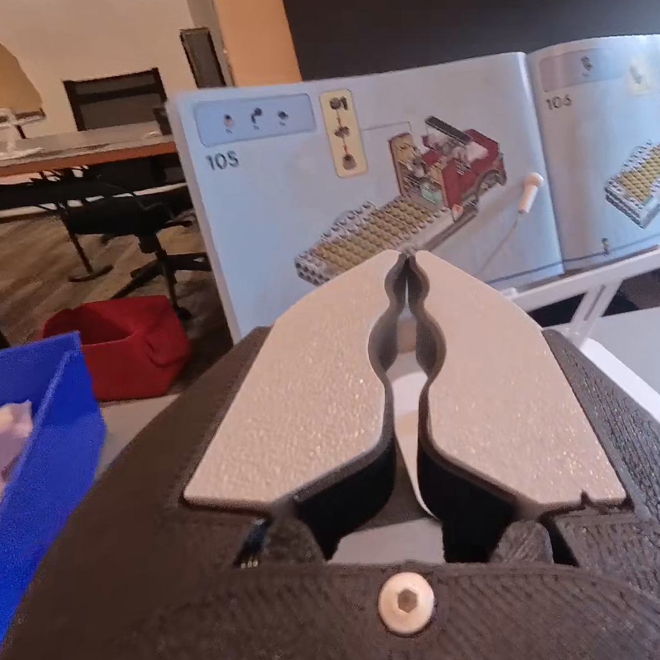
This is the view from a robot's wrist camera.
In this image, the depth of pixel (15, 51) is roughly one hundred fifty-three inches.
In this image, the depth of pixel (183, 60) is roughly one hundred fifty-one inches.
In this image, the depth of pixel (447, 437) is roughly three inches.
In this image, the depth of pixel (287, 35) is roughly nine inches.
In this image, the depth of pixel (218, 527) is roughly three inches.
